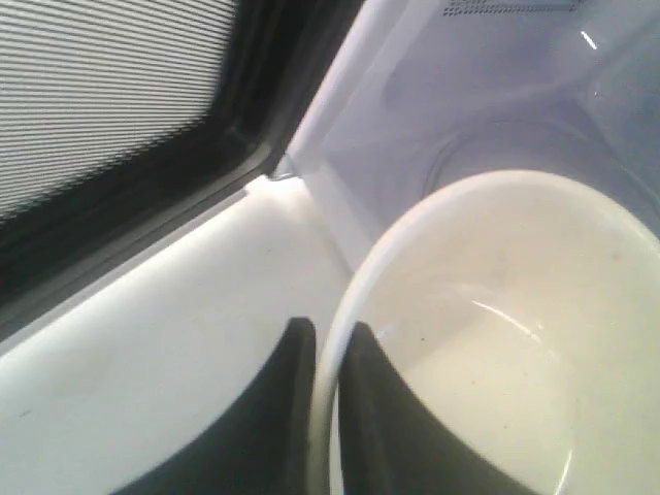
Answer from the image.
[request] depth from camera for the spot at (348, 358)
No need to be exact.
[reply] It's roughly 97mm from the lens.
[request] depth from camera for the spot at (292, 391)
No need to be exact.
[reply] It's roughly 84mm from the lens.
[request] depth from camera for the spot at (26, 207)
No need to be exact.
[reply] It's roughly 254mm from the lens.
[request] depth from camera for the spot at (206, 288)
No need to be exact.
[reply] It's roughly 265mm from the lens.
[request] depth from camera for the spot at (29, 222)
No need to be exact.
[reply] It's roughly 251mm from the lens.
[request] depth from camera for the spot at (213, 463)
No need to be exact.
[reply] It's roughly 64mm from the lens.
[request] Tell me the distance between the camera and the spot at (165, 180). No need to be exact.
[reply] Around 287mm.
